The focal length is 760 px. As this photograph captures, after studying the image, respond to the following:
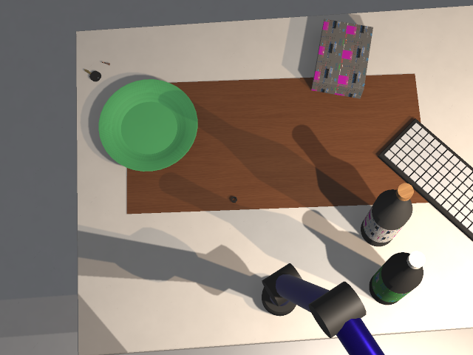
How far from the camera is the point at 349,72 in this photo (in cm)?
175.1

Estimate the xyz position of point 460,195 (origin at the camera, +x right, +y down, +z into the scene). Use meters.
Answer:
(0.502, 0.041, 1.699)

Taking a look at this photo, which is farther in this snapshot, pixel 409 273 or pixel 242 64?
pixel 242 64

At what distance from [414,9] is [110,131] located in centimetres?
80.0

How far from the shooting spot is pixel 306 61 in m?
1.824

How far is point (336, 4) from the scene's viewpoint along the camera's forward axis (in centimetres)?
266.0

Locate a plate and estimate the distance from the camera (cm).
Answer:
(148, 125), 176.8 cm

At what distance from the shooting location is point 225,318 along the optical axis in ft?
5.362

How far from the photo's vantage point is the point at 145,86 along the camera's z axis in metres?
1.783

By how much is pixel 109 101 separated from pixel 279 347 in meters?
0.970

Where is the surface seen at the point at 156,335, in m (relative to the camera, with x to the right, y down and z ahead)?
(-0.172, 0.339, 1.623)

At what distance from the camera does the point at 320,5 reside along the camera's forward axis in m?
2.659

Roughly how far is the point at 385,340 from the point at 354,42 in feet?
3.226

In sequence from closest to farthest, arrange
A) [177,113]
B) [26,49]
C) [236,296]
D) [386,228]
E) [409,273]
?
[409,273], [386,228], [236,296], [177,113], [26,49]

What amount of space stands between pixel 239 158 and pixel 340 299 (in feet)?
2.228

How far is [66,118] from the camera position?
2.529 metres

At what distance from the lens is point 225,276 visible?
1.663m

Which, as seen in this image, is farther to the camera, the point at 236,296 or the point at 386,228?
the point at 236,296
